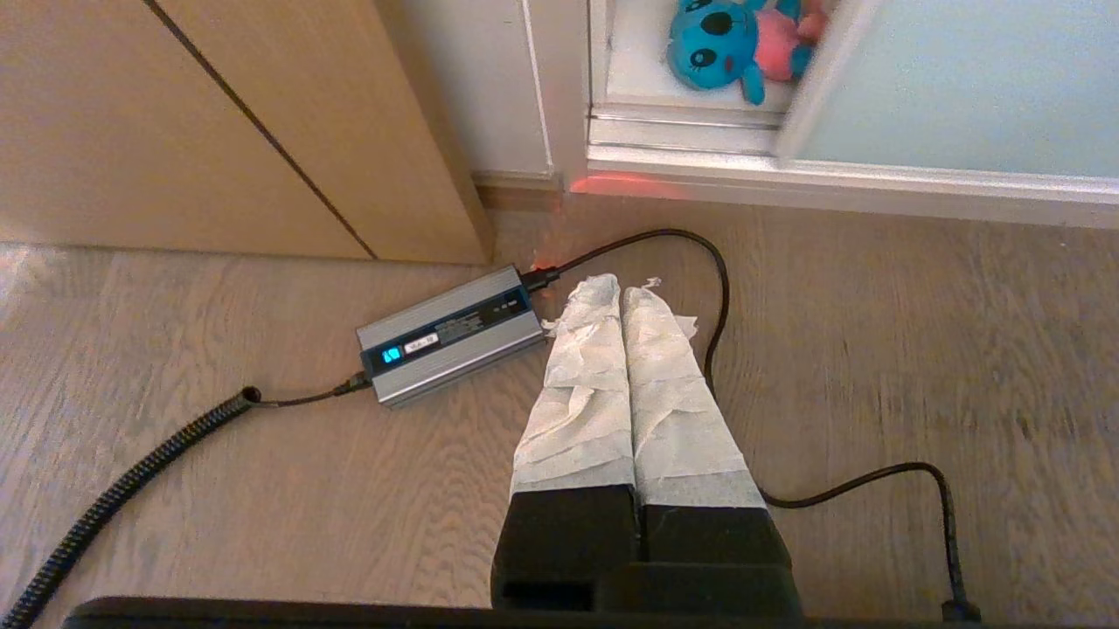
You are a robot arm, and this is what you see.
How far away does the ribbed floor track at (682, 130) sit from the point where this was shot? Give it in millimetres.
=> Roughly 777 millimetres.
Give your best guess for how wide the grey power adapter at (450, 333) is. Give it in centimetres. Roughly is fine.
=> Roughly 11 centimetres.
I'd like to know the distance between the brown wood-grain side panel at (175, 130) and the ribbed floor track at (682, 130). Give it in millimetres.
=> Roughly 588 millimetres.
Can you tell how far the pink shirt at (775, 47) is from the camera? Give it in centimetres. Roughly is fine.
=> Roughly 73 centimetres.
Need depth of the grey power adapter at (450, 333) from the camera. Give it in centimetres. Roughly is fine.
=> Roughly 72 centimetres.
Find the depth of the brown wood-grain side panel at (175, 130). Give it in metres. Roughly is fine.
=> Roughly 0.54 metres.
